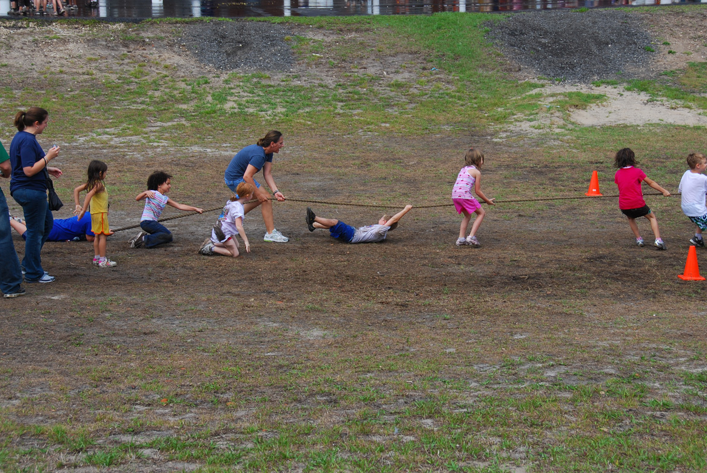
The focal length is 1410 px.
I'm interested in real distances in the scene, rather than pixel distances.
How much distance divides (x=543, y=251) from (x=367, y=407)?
9465 millimetres

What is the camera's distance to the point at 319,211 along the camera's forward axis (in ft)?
77.3

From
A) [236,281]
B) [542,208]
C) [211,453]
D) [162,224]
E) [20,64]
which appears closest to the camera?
[211,453]

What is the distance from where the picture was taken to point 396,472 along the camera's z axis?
8.00 metres

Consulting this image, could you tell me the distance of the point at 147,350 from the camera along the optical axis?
38.2ft

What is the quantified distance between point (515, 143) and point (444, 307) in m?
20.0

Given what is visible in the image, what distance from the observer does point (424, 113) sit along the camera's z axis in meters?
38.8

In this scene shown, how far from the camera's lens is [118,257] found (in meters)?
18.0

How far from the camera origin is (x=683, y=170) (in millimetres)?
27967

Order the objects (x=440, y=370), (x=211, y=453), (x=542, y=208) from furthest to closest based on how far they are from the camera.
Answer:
(x=542, y=208) > (x=440, y=370) > (x=211, y=453)

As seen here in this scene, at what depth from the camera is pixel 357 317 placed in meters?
13.8

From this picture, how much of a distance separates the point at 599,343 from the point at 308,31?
1427 inches

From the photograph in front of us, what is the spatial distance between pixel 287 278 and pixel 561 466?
338 inches

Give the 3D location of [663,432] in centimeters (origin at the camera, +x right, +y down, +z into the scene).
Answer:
(194, 123, 882)

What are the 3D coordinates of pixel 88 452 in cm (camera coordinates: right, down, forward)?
(-156, 127, 829)

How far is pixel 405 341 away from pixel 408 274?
14.6ft

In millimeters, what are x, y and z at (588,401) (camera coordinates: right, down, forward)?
(1630, 1144, 9751)

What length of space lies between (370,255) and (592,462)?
412 inches

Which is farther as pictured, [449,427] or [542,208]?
[542,208]

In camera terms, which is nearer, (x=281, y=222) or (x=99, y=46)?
(x=281, y=222)

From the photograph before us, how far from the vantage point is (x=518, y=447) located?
8513 mm

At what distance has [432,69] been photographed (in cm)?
4425

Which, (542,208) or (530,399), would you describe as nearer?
(530,399)
